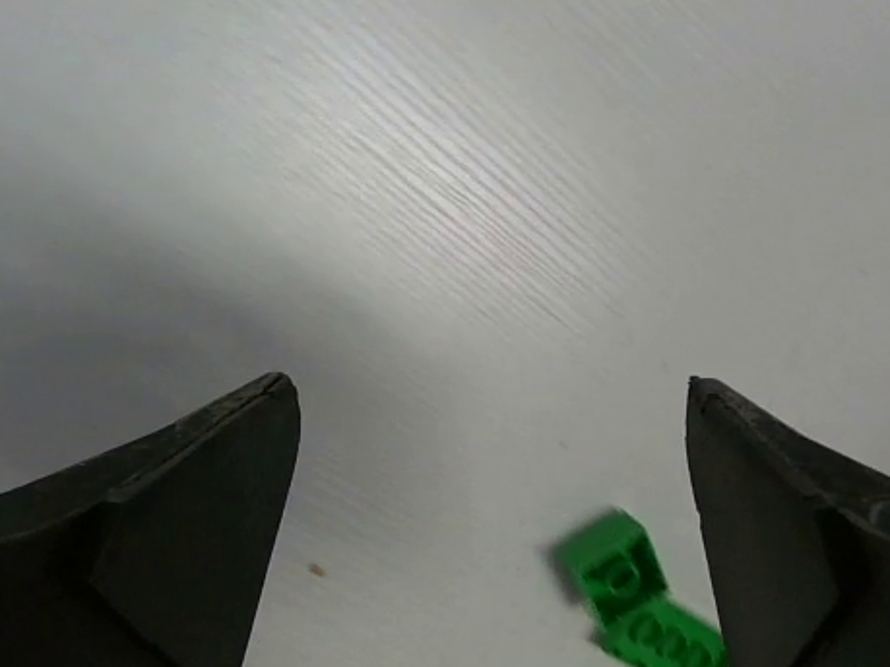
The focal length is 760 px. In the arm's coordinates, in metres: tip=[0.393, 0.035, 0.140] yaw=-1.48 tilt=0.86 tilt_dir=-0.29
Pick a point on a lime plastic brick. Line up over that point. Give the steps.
Lime plastic brick: at (605, 557)
Where the gripper would land: (362, 323)
Error right in the picture ~ 0.089 m
Error up in the picture ~ -0.094 m
Picture right, in the arm's axes = (cos(yaw), sin(yaw)) = (cos(-1.48), sin(-1.48)) = (0.091, -0.996)
Picture up, in the arm's axes = (-sin(yaw), cos(yaw)) = (0.996, 0.091)
Move = error right * picture right + error up * picture up = 0.089 * (0.091, -0.996) + (-0.094) * (0.996, 0.091) = (-0.086, -0.097) m
Target = tip + move = (0.393, 0.035) + (-0.086, -0.097) = (0.307, -0.062) m
Length of the move = sqrt((-0.086)**2 + (-0.097)**2) = 0.130 m
Already lined up (within 0.02 m)? 0.130 >= 0.02, so no
